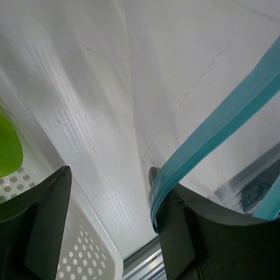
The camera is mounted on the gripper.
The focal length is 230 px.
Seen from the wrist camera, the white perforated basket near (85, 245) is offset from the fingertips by 3.3 centimeters left.
